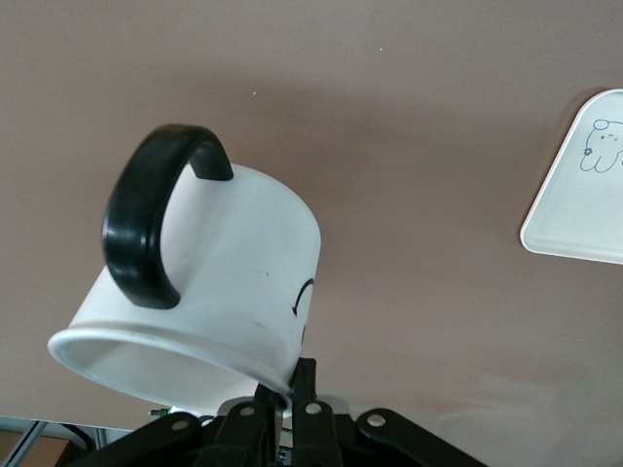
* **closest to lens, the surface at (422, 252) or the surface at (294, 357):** The surface at (294, 357)
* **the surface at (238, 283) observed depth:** 129 mm
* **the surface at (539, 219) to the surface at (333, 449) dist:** 510 mm
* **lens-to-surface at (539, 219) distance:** 500 mm
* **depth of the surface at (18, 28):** 391 mm
